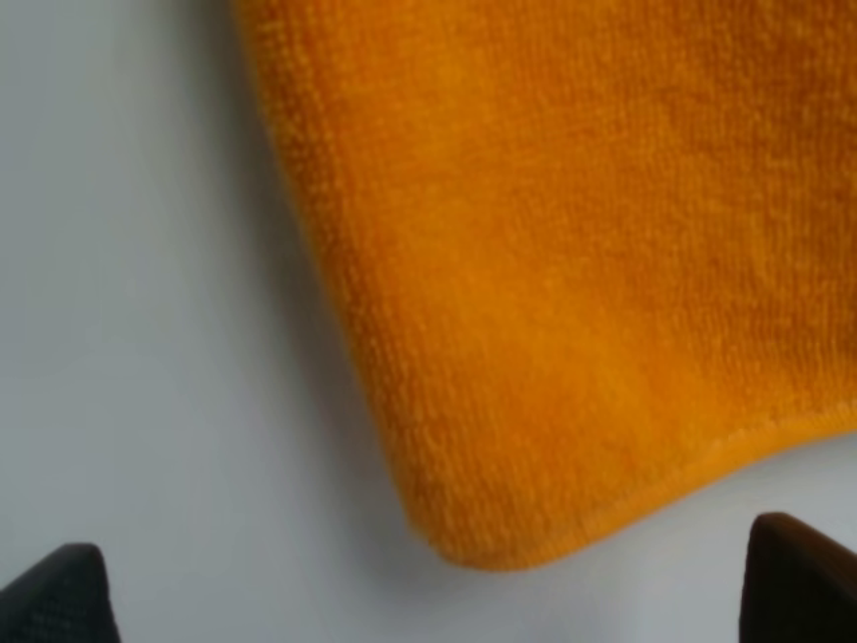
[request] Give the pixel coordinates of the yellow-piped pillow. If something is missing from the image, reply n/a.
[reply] n/a
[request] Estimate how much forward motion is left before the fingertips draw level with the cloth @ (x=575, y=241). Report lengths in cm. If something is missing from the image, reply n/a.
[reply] 1.6
